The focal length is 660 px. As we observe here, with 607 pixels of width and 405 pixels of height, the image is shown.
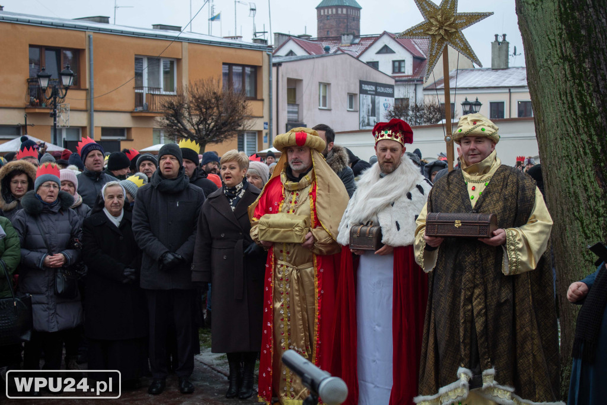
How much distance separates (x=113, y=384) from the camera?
568 centimetres

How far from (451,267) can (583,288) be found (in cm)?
87

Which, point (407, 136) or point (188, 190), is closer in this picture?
point (407, 136)

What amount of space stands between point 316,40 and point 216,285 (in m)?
61.7

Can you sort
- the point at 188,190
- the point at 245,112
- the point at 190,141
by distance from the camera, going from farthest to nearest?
1. the point at 245,112
2. the point at 190,141
3. the point at 188,190

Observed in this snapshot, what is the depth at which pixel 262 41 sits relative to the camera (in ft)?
118

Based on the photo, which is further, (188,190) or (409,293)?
(188,190)

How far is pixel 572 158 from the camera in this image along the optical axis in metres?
4.38

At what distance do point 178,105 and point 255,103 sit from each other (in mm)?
7030

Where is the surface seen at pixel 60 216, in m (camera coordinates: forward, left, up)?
(5.84, 2.16, -0.12)

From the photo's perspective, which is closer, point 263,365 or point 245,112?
point 263,365

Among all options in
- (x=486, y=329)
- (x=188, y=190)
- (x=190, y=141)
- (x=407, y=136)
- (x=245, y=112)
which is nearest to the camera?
(x=486, y=329)

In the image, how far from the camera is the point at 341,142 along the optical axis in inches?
1083

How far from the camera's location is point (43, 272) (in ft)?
18.7

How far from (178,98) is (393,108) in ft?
48.3

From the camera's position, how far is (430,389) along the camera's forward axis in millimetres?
4242

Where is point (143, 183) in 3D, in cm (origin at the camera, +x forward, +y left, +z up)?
(700, 171, 21)

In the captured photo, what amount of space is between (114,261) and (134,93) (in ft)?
77.2

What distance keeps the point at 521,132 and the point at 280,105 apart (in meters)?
14.1

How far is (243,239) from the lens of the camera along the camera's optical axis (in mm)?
5613

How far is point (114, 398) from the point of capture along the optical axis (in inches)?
218

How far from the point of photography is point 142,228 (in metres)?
5.64

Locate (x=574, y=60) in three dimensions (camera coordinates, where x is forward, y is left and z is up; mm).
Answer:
(4332, -1784, 932)
